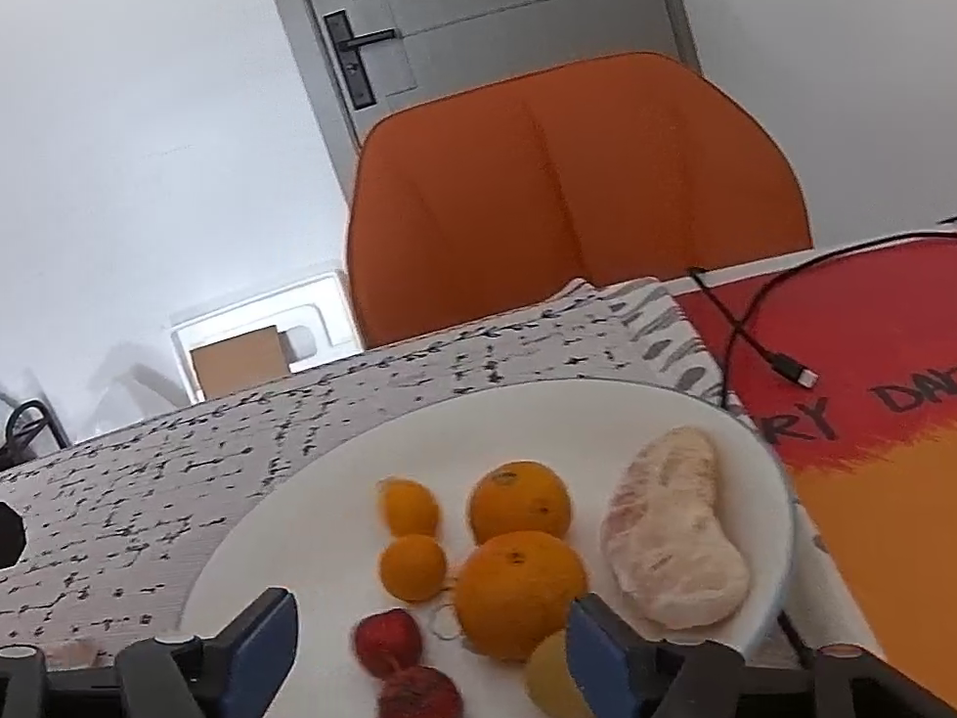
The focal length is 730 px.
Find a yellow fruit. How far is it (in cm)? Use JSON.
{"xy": [517, 586], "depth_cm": 20.6}
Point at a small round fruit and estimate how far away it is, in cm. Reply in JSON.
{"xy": [523, 493], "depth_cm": 24.9}
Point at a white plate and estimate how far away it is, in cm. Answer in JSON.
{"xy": [317, 537], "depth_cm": 28.8}
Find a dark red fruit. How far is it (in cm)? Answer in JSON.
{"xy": [419, 700], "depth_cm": 19.5}
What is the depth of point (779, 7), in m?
0.981
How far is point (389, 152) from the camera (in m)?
0.707
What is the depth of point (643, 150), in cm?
70.6
